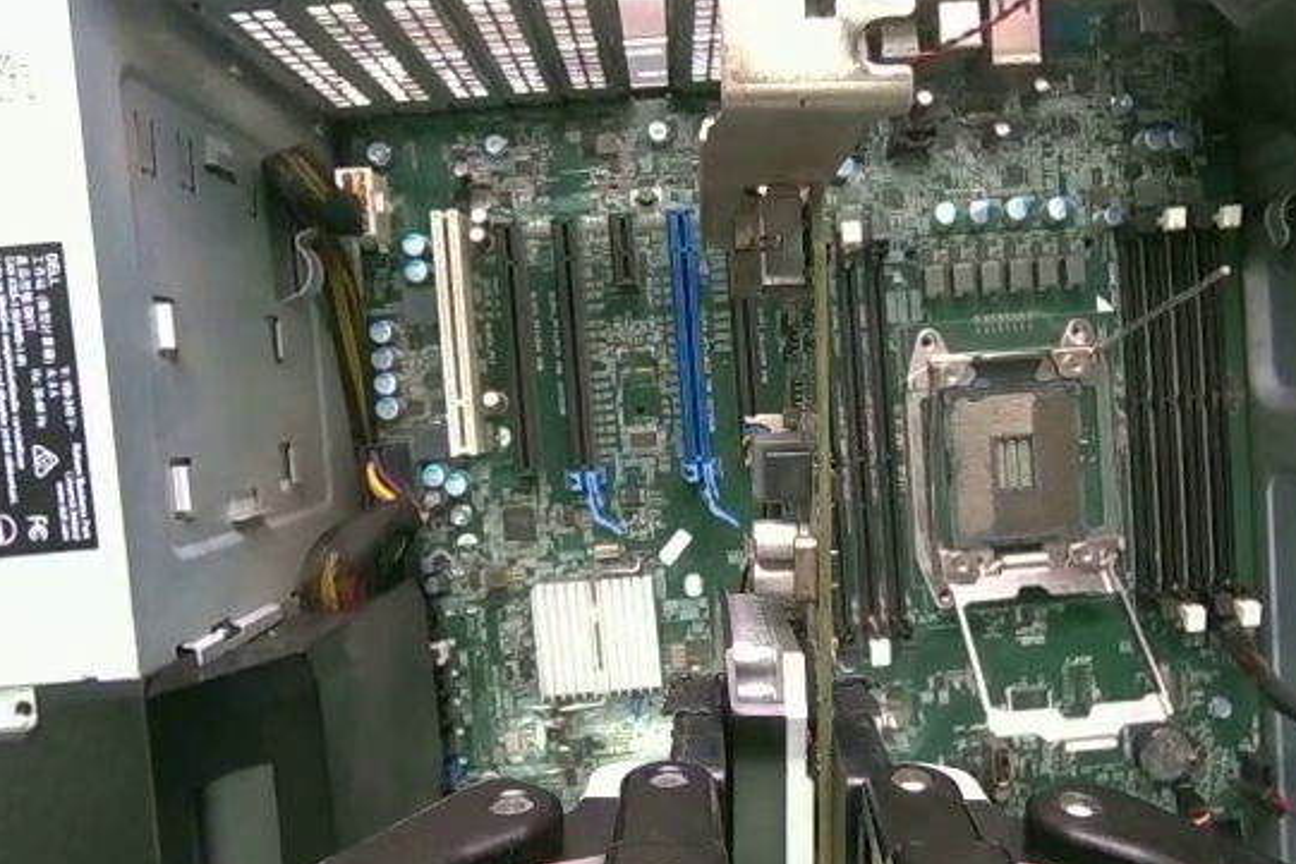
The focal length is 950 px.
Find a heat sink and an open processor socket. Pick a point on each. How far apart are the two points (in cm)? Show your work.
Heat sink: at (595, 637), depth ~ 34.0 cm
Open processor socket: at (1007, 463), depth ~ 34.6 cm
Difference in the image plane ~ 16.3 cm
Depth difference = 34.6 - 34.0 = 0.6 cm
Straight-line distance = sqrt(difference in the image plane**2 + depth difference**2) = sqrt(16.3**2 + 0.6**2) = 16.3 cm
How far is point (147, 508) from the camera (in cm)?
20.6
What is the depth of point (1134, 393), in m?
0.346
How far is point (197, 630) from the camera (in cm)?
22.2
